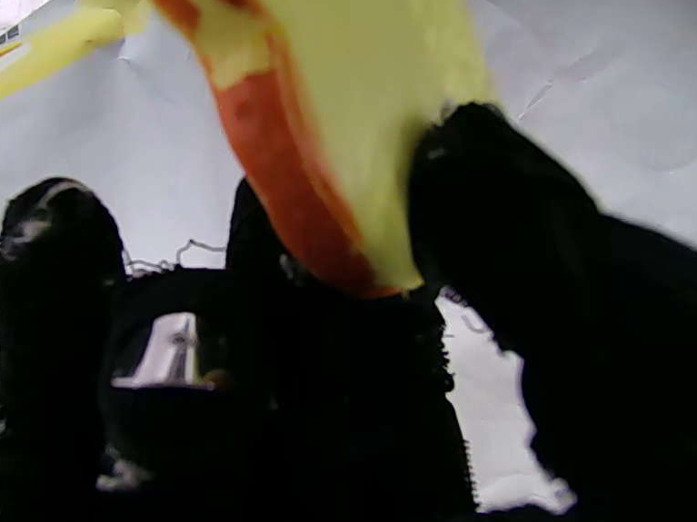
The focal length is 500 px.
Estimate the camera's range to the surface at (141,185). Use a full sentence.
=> The z-distance from the camera to the surface at (141,185) is 64.9 cm.
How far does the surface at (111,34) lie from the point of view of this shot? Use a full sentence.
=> The camera is separated from the surface at (111,34) by 64.3 cm.
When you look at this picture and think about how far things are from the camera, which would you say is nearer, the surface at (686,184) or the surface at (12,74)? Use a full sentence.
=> Comparing the surface at (686,184) and the surface at (12,74), the smaller distance from the camera belongs to the surface at (12,74).
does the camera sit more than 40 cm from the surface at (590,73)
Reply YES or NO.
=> YES
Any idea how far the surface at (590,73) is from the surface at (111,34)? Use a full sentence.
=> The surface at (590,73) and the surface at (111,34) sit about 65.5 cm from each other.
